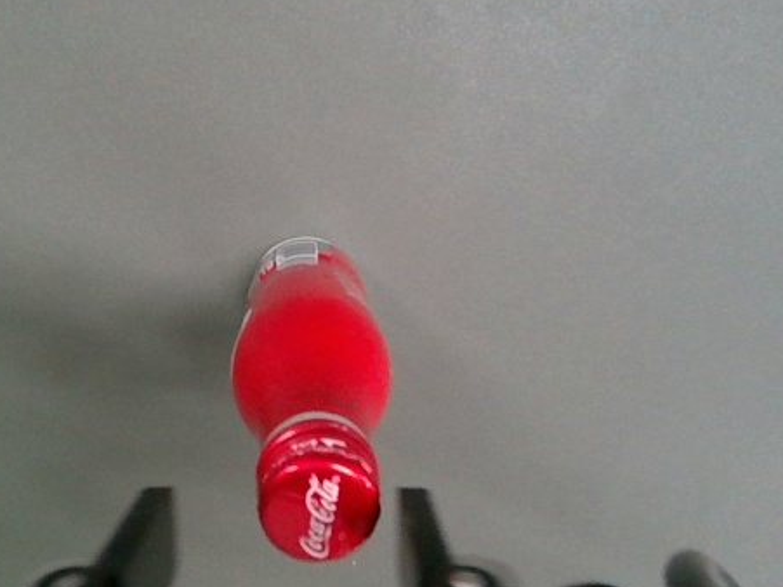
**Ignore everything else; how wide is the cap at (x=316, y=466)?
1) 15 millimetres
2) 26 millimetres**
2) 26 millimetres

**Tell me the distance from the viewpoint to the bottle at (x=313, y=365).
1) 275 millimetres
2) 184 millimetres
3) 123 millimetres
4) 82 millimetres**
2) 184 millimetres

